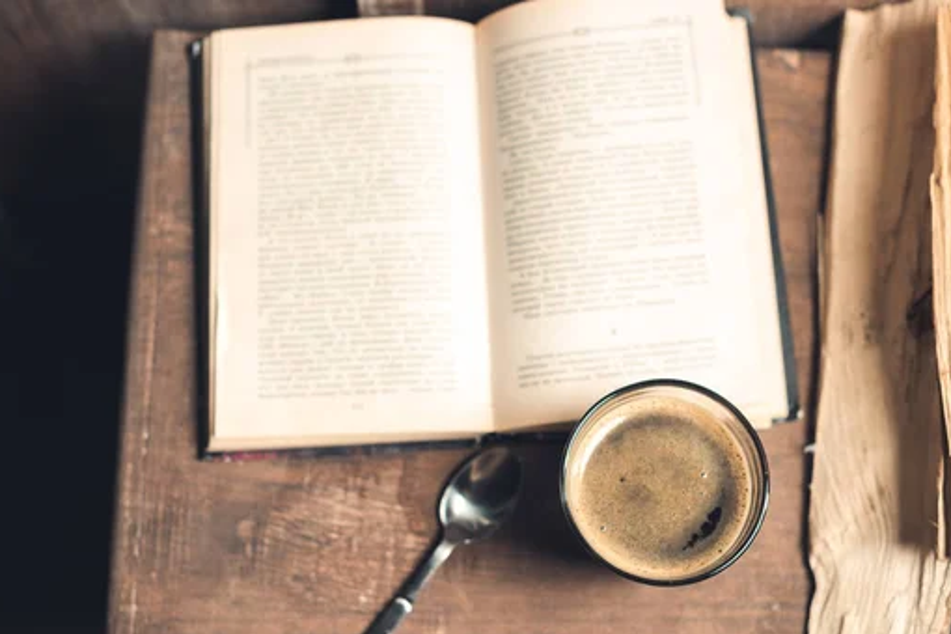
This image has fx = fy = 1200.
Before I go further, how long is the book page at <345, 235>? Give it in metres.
0.186
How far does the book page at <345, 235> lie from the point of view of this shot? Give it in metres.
0.532
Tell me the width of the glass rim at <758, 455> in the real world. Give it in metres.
0.083
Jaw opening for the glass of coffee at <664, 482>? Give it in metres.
0.082
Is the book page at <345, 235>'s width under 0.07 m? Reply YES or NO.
NO
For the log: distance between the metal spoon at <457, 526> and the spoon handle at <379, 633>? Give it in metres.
0.056
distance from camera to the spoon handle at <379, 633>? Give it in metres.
0.509
